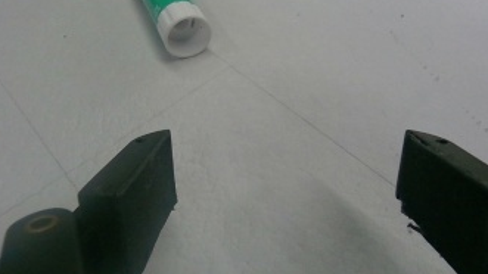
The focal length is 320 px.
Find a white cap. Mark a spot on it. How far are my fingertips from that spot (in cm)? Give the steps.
Where the fingertips would meet: pixel (282, 156), depth ≈ 11.2 cm
White cap: pixel (183, 25), depth ≈ 15.7 cm
Forward = object depth - fingertip depth = 15.7 - 11.2 = 4.5 cm
Right of the fingertips ≈ -4.5 cm
Down from the fingertips ≈ -6.1 cm
Total distance = √(forward² + right² + down²) = √(4.5² + (-4.5)² + (-6.1)²) = 8.8 cm
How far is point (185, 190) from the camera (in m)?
0.13
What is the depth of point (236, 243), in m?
0.12
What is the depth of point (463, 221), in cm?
7.2
